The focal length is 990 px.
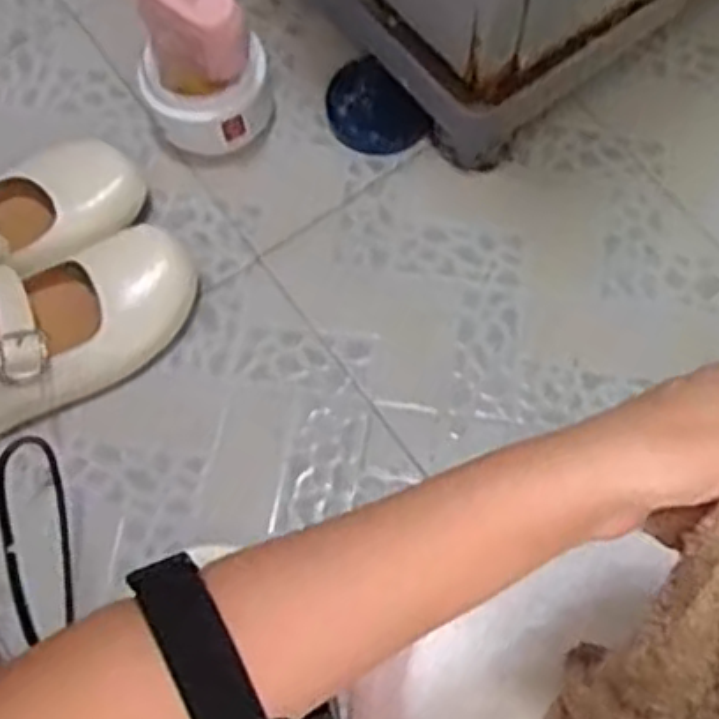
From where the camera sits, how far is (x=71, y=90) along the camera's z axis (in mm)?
852

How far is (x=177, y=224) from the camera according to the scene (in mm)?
815

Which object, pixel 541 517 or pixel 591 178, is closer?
pixel 541 517

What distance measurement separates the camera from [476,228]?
800mm

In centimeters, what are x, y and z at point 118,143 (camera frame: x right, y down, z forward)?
(-20.1, -18.1, 83.4)

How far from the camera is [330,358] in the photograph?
772mm

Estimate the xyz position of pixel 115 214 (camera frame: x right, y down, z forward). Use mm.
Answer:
(-189, -113, 776)

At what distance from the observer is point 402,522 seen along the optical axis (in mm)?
348

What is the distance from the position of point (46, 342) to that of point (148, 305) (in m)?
0.08

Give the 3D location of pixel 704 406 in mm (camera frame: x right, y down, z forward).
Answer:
(129, 17, 367)

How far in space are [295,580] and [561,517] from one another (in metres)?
0.09

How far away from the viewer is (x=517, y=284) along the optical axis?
78.2cm

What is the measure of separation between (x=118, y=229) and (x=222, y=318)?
105 millimetres

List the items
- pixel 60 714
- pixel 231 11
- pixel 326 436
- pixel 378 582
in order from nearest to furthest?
pixel 60 714, pixel 378 582, pixel 231 11, pixel 326 436

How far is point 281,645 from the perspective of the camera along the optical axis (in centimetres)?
33.4

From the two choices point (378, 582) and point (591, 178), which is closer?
point (378, 582)

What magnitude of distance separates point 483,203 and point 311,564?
20.44 inches

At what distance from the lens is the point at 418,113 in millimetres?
840

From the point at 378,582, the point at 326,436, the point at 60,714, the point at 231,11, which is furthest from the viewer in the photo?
the point at 326,436

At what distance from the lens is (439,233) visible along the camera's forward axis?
799mm

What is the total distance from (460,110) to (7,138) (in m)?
0.38

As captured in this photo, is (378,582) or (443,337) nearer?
(378,582)

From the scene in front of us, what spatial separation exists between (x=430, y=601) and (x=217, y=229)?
1.715 ft
